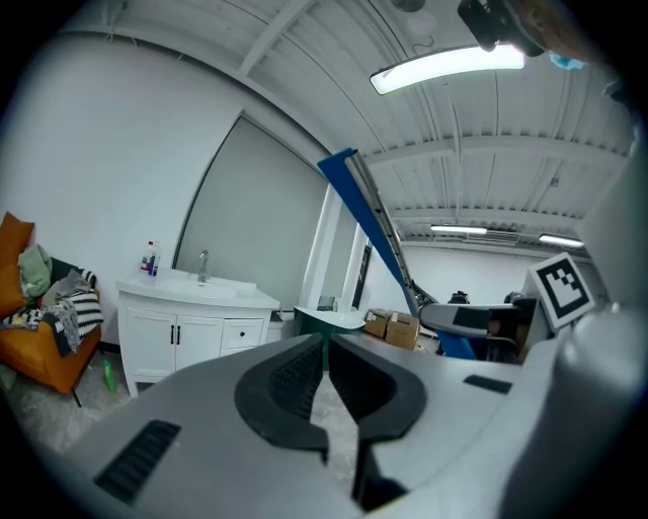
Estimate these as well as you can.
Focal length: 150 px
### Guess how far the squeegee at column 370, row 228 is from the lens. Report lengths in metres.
0.11 m

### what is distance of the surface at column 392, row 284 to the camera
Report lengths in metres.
4.41 m

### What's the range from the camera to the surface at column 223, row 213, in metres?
1.35 m

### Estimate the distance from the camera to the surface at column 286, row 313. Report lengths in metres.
1.94 m

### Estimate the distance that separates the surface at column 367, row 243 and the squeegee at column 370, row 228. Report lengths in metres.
3.58 m

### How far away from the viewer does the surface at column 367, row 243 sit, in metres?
3.53 m

